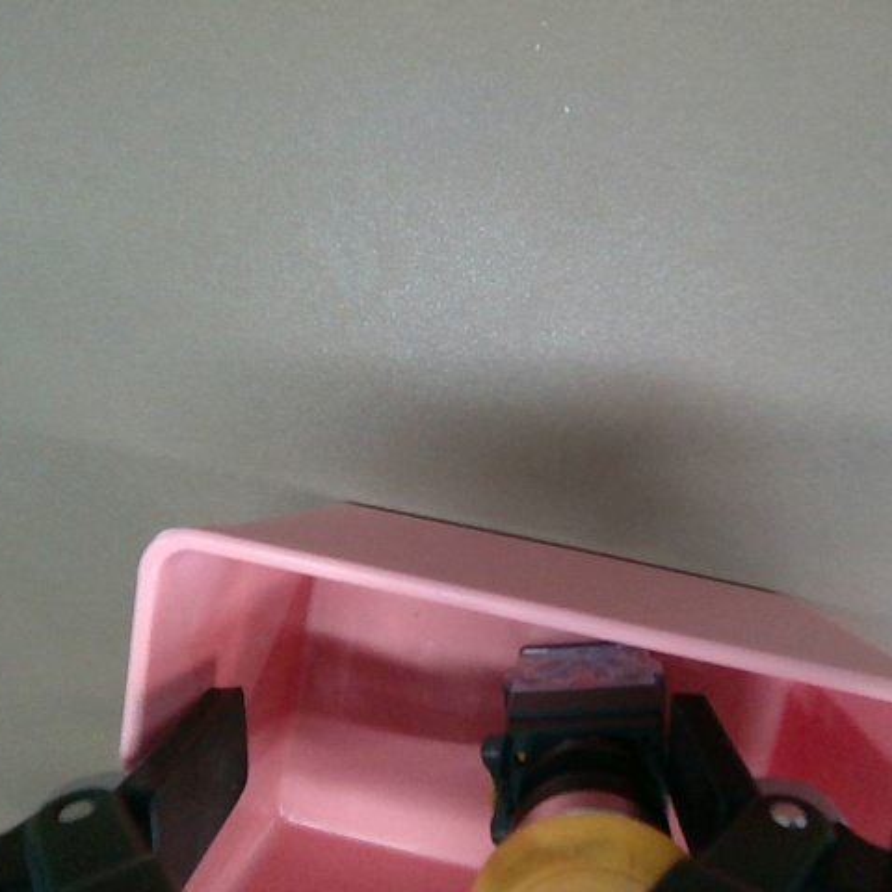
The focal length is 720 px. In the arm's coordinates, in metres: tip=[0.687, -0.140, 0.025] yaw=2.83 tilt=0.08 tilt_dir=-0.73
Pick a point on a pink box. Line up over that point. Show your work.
Pink box: pixel (209, 569)
Going straight down, the gripper lands at: (477, 666)
Offset right in the image ≈ -0.044 m
Offset up in the image ≈ 0.041 m
Image right, in the arm's axes = (cos(yaw), sin(yaw)) = (cos(2.83), sin(2.83)) = (-0.952, 0.307)
Image up, in the arm's axes = (-sin(yaw), cos(yaw)) = (-0.307, -0.952)
Move = offset right × image right + offset up × image up = -0.044 × (-0.952, 0.307) + 0.041 × (-0.307, -0.952) = (0.029, -0.053) m
Goal = tip + move = (0.687, -0.140) + (0.029, -0.053) = (0.716, -0.193) m
Length of the move = √(0.029² + (-0.053)²) = 0.060 m
Lined up before moving (within 0.02 m)? 0.060 ≥ 0.02, so no
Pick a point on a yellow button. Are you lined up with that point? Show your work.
Yellow button: pixel (578, 857)
Going straight down, the gripper lands at: (477, 666)
Offset right in the image ≈ 0.025 m
Offset up in the image ≈ 0.002 m
Image right, in the arm's axes = (cos(yaw), sin(yaw)) = (cos(2.83), sin(2.83)) = (-0.952, 0.307)
Image up, in the arm's axes = (-sin(yaw), cos(yaw)) = (-0.307, -0.952)
Move = offset right × image right + offset up × image up = 0.025 × (-0.952, 0.307) + 0.002 × (-0.307, -0.952) = (-0.024, 0.006) m
Goal = tip + move = (0.687, -0.140) + (-0.024, 0.006) = (0.663, -0.134) m
Length of the move = √((-0.024)² + 0.006²) = 0.025 m
Lined up (within 0.02 m)? 0.025 ≥ 0.02, so no
